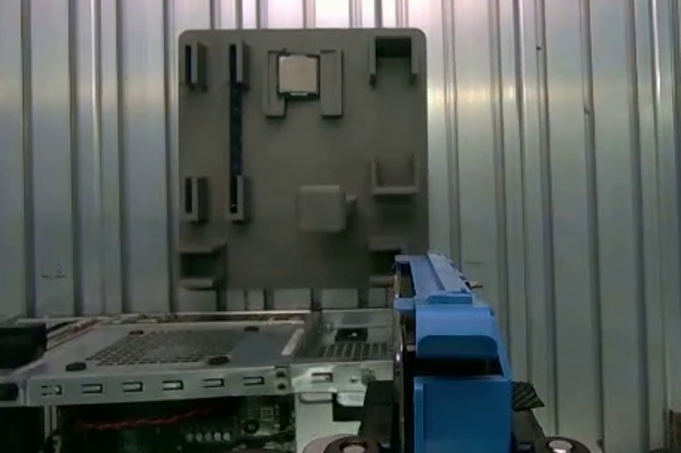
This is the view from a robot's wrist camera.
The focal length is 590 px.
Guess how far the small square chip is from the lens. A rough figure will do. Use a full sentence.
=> The camera sees the small square chip at a depth of 49 cm.
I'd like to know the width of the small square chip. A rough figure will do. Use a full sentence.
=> Measured across, the small square chip comes to 3 cm.
